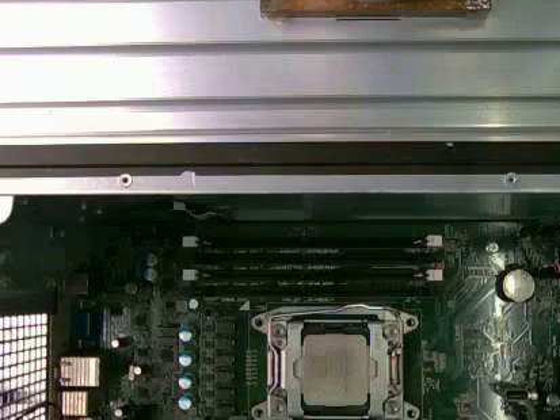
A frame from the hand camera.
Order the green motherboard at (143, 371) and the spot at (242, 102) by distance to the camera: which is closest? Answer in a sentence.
I'd say the spot at (242, 102).
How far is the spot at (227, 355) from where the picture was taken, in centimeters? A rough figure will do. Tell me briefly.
About 33 cm.
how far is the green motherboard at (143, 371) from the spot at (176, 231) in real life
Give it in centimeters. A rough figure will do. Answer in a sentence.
They're about 9 cm apart.
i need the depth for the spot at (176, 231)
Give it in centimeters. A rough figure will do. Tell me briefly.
Roughly 34 cm.
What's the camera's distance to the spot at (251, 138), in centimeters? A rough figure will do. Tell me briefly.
24 cm, roughly.
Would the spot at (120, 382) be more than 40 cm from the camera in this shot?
No.
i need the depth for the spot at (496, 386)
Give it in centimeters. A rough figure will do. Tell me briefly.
32 cm or so.
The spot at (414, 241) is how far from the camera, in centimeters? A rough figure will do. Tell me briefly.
33 cm from the camera.
